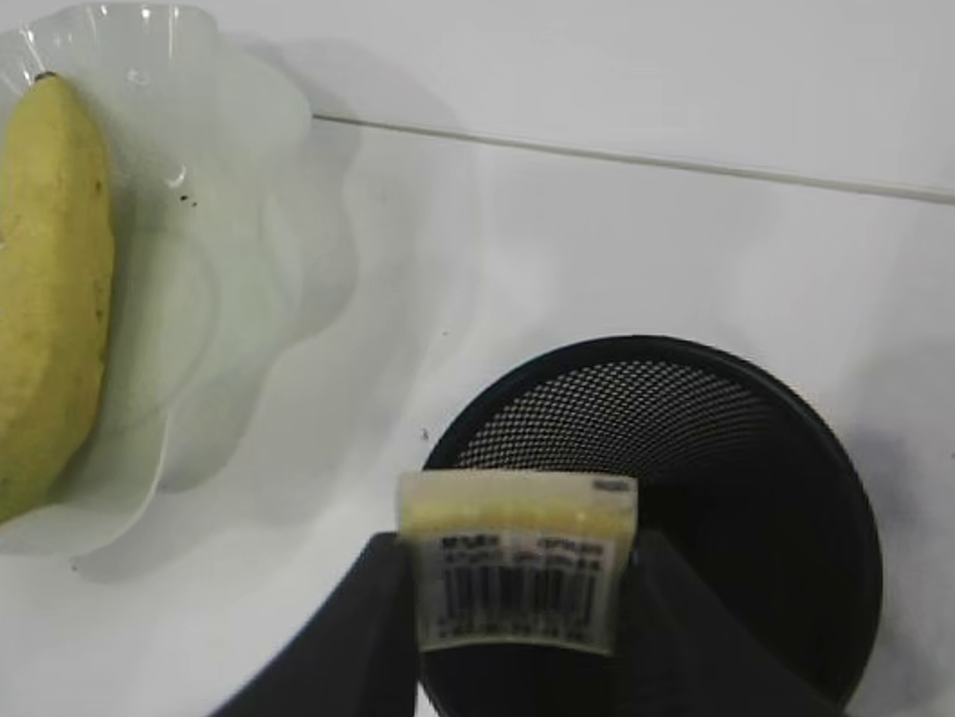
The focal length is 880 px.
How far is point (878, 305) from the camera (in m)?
0.27
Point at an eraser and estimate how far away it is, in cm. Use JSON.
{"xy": [518, 562], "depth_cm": 11.6}
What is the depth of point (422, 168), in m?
0.34
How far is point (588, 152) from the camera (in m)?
0.32
